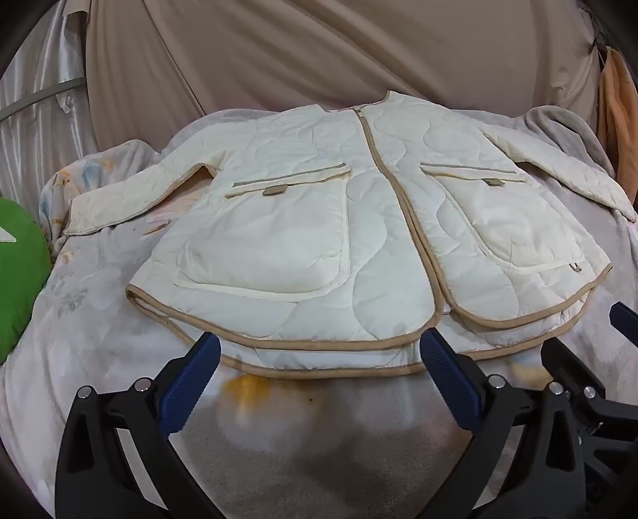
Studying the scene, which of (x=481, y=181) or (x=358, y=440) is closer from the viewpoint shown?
(x=358, y=440)

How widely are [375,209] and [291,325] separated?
12.6cm

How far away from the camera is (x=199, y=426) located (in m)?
0.110

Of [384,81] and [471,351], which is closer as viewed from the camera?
[471,351]

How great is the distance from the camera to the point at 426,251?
16.4 cm

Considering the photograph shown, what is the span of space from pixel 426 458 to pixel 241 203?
0.869ft

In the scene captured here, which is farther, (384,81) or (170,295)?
(384,81)

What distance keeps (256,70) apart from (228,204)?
1.430 feet

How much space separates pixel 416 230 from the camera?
18.2cm

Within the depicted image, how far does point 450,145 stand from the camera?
31.0cm

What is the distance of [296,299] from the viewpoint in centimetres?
14.9

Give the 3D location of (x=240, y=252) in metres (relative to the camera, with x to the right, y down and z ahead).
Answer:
(-0.058, -0.006, 0.181)

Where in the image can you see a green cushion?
(20, 279)

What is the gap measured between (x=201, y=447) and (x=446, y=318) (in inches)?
6.35

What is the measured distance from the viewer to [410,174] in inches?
10.28

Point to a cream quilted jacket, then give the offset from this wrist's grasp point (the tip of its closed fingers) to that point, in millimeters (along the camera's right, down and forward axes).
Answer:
[319, 223], offset (2, -64, 63)

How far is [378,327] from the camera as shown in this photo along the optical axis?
0.418 ft

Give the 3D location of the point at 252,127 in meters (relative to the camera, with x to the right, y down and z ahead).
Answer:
(-0.136, -0.276, 0.449)

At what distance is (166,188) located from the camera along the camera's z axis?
1.178 feet
